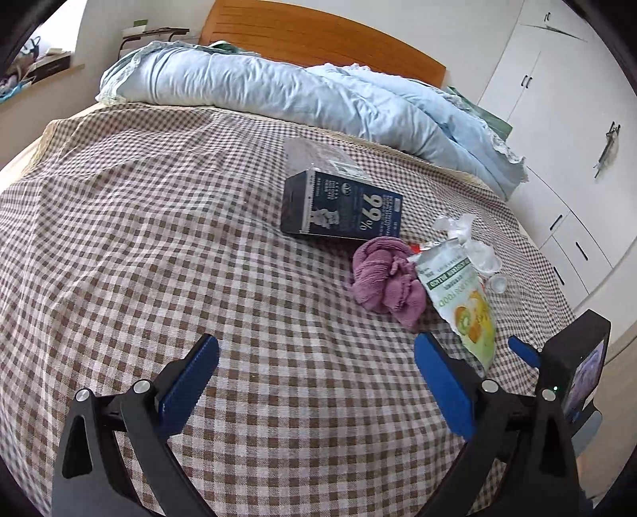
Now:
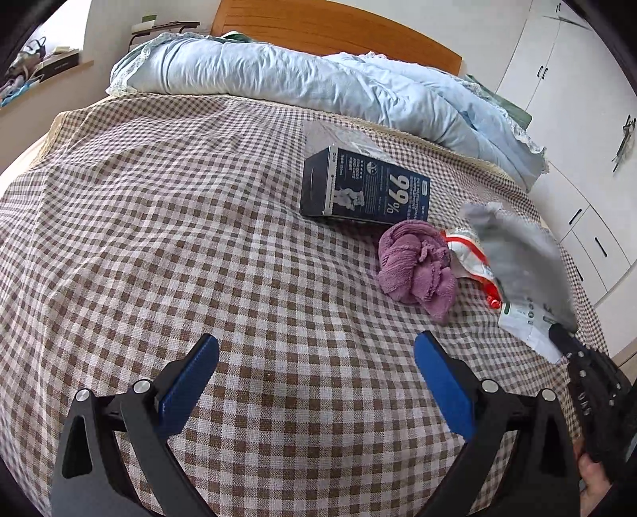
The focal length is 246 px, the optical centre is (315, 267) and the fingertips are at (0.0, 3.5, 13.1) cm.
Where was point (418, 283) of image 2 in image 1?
[389, 294]
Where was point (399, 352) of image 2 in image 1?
[370, 356]
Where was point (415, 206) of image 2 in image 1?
[388, 222]
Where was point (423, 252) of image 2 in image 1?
[393, 266]
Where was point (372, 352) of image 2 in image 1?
[345, 357]
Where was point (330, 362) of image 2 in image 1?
[306, 365]
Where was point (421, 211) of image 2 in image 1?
[393, 227]
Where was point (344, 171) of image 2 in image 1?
[320, 193]
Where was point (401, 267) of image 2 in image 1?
[373, 279]
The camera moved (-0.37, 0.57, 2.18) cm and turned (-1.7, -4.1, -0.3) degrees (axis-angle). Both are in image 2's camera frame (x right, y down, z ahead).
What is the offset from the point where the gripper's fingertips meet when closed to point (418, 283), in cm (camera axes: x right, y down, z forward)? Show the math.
In image 1: (389, 294)
Lens distortion: too large to triangulate
Depth ≈ 19.9 cm
Right of the camera ≈ 8.9 cm
Down from the camera ≈ 1.3 cm
From the fingertips = (right, down, depth) − fingertips = (8.9, 1.3, 19.9) − (0.0, 3.5, 13.1) = (8.9, -2.2, 6.8) cm
Between the fingers? no
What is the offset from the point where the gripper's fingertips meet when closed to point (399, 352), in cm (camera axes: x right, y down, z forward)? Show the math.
In image 1: (370, 356)
Lens distortion: too large to triangulate
Depth ≈ 16.8 cm
Right of the camera ≈ 6.3 cm
Down from the camera ≈ 6.3 cm
From the fingertips = (right, down, depth) − fingertips = (6.3, 6.3, 16.8) − (0.0, 3.5, 13.1) = (6.3, 2.8, 3.7) cm
Between the fingers? no
